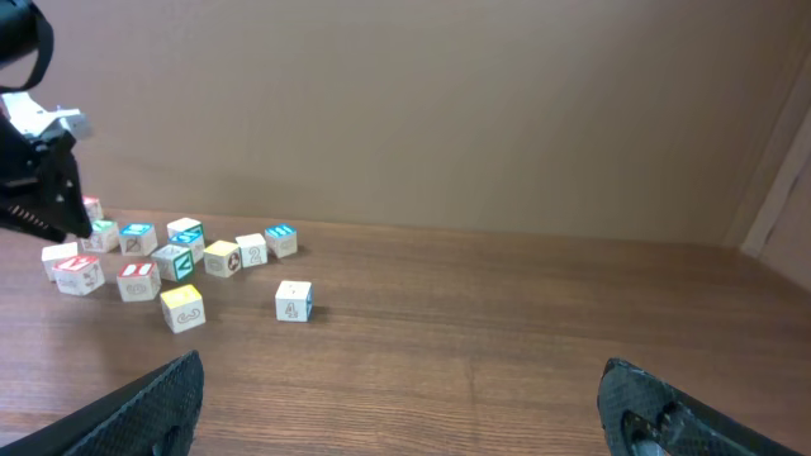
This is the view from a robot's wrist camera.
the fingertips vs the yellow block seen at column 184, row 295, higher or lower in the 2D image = lower
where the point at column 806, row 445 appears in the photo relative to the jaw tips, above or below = below
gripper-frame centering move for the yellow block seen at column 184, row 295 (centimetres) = left 20.8, then down 14.9
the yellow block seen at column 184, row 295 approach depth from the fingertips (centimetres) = 25.2
